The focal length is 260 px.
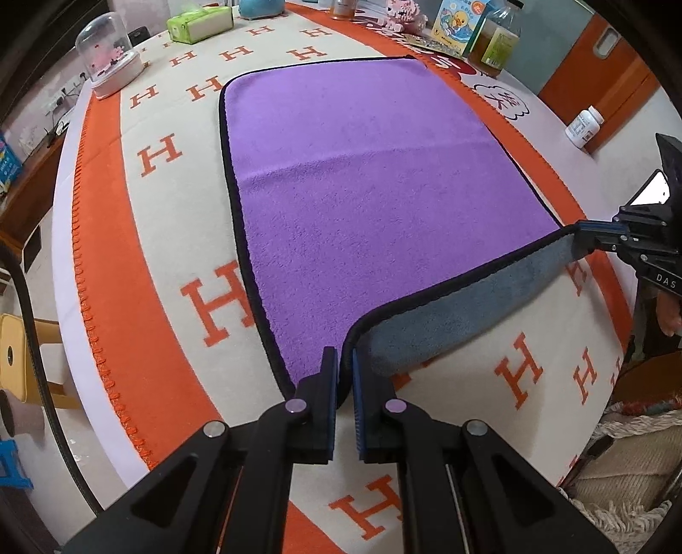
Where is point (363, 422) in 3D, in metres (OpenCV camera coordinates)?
(0.007, 0.042, 0.074)

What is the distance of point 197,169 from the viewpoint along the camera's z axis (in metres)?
0.180

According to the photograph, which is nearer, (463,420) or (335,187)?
(463,420)

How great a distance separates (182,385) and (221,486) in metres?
0.110

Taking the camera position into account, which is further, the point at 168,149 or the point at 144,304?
the point at 168,149

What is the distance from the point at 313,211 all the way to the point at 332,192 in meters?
0.021

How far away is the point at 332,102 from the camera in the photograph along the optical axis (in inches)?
8.30

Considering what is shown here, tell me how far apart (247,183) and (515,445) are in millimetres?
294

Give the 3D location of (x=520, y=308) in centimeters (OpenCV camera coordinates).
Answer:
(14.9, 1.7, 17.9)

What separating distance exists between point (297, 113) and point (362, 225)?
13.4 centimetres

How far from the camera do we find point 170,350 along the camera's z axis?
142mm

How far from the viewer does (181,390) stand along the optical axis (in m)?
0.136

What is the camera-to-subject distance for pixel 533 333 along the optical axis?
6.86 inches

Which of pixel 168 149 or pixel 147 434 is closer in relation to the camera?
pixel 147 434

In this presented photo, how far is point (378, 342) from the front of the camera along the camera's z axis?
14.1cm

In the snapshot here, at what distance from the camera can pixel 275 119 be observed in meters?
0.197

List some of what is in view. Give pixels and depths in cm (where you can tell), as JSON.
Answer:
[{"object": "purple towel", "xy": [362, 183], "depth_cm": 18.6}, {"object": "grey underside", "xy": [469, 311], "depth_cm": 15.8}, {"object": "pill bottle", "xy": [584, 128]}]

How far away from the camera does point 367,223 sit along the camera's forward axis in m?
0.177
